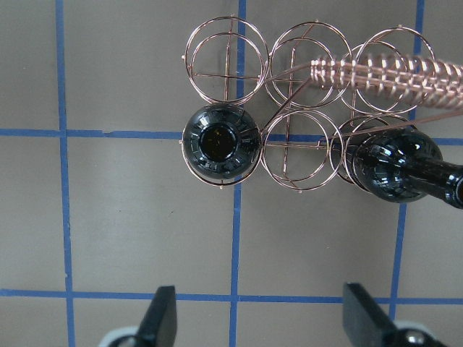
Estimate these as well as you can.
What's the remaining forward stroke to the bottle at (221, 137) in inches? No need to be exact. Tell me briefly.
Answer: The bottle at (221, 137): 2 in.
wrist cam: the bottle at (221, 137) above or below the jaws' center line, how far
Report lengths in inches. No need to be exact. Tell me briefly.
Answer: Just 3 in up.
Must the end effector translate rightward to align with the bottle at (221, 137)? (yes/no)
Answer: No
